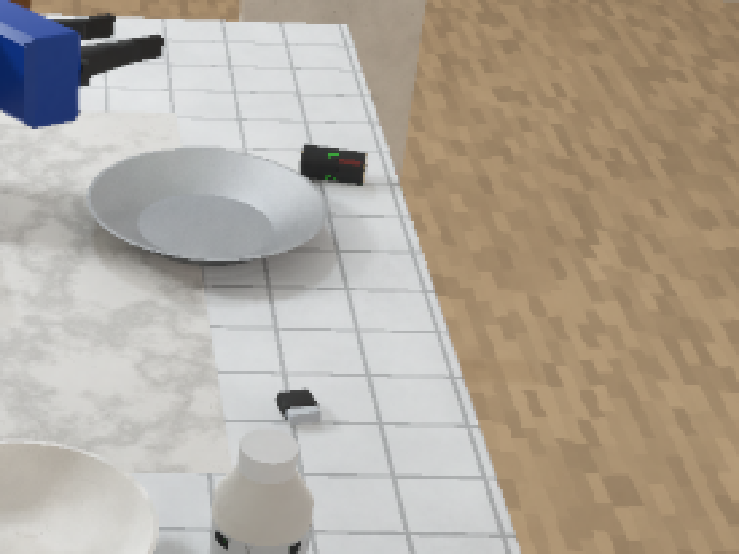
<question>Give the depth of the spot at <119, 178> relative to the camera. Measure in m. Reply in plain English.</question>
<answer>The distance between the lens and the spot at <119, 178> is 1.32 metres.</answer>
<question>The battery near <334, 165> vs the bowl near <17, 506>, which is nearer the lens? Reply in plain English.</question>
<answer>Of the battery near <334, 165> and the bowl near <17, 506>, the one in front from the camera's view is the bowl.</answer>
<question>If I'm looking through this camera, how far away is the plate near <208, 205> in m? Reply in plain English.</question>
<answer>The camera is separated from the plate near <208, 205> by 1.33 metres.</answer>
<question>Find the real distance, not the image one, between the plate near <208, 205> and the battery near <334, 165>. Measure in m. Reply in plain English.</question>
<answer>In the real scene, the plate near <208, 205> and the battery near <334, 165> are separated by 0.11 metres, point to point.</answer>
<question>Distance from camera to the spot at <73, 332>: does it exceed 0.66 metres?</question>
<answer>Yes</answer>
